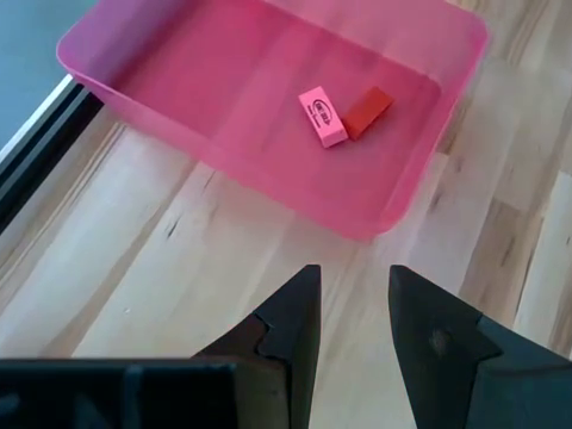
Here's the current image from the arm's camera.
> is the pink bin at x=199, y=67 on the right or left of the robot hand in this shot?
left
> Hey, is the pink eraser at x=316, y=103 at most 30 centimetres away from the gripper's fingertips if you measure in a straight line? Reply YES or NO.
YES
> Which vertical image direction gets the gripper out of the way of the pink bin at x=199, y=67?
down
